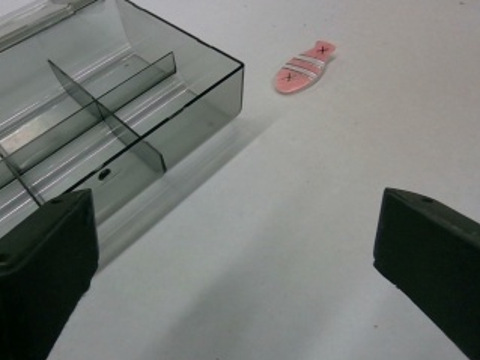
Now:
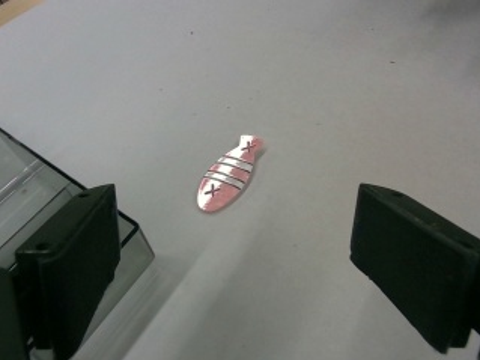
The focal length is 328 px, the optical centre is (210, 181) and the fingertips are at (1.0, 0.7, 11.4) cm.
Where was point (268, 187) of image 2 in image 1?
[336, 83]
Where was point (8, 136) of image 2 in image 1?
[131, 5]
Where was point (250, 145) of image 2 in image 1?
[323, 49]
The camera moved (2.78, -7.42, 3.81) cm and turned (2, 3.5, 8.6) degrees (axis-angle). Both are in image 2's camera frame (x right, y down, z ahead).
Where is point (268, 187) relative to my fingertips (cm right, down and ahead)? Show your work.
Same point in image 1: (336, 83)
Lens distortion: small
Corrected for the turn = (336, 83) rotated by (-2, -3.5, -8.6) degrees = (298, 81)
Disparity in y = 81 - 187 = -106 px
Pixels from centre = 81 - 181 = -100 px
Depth = (focal length * move down - pixels from centre * move ahead) / disparity = (328 * (-7.42) - (-100) * 3.81) / (-106) = (-2433.76 - (-381)) / (-106) = -2052.76 / (-106) = 19.4 cm
Right of the camera = (x - centre x) * depth / focal length = (268 - 210) * 19.4 / 328 = 3.4 cm
Down from the camera = (y - centre y) * depth / focal length = (187 - 181) * 19.4 / 328 = 0.4 cm
Offset = (right, down, depth) - fingertips = (3.4, 0.4, 19.4) - (1.0, 0.7, 11.4) = (2.4, -0.3, 8.0) cm
If I closed now, would that point be between the fingertips? no
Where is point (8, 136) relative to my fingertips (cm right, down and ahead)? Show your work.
Same point in image 1: (131, 5)
Lens distortion: small
Corrected for the turn = (131, 5) rotated by (-2, -3.5, -8.6) degrees = (86, 31)
Disparity in y = 31 - 136 = -105 px
Pixels from centre = 31 - 181 = -150 px
Depth = (focal length * move down - pixels from centre * move ahead) / disparity = (328 * (-7.42) - (-150) * 3.81) / (-105) = (-2433.76 - (-571.5)) / (-105) = -1862.26 / (-105) = 17.7 cm
Right of the camera = (x - centre x) * depth / focal length = (8 - 210) * 17.7 / 328 = -10.9 cm
Down from the camera = (y - centre y) * depth / focal length = (136 - 181) * 17.7 / 328 = -2.4 cm
Offset = (right, down, depth) - fingertips = (-10.9, -2.4, 17.7) - (1.0, 0.7, 11.4) = (-11.9, -3.1, 6.3) cm
If I closed now, would that point be between the fingertips? no
